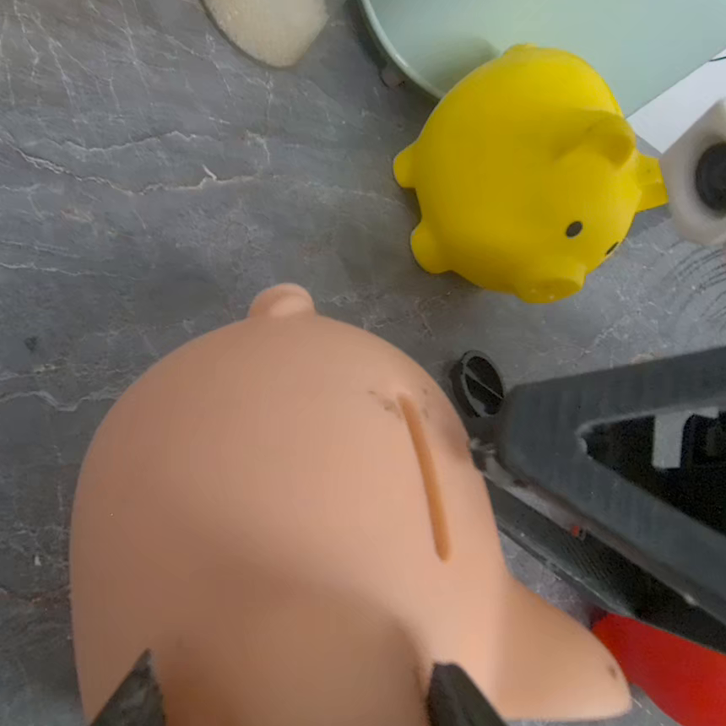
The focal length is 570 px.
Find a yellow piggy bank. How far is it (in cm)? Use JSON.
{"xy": [525, 172], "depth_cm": 25.5}
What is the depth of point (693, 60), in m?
0.35
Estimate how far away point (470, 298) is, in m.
0.33
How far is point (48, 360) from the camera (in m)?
0.18
